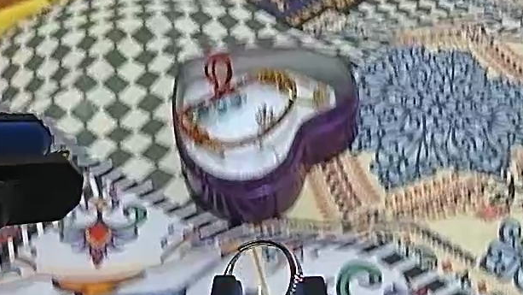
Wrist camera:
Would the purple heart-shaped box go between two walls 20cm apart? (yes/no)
Yes
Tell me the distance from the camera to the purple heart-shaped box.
24.2cm
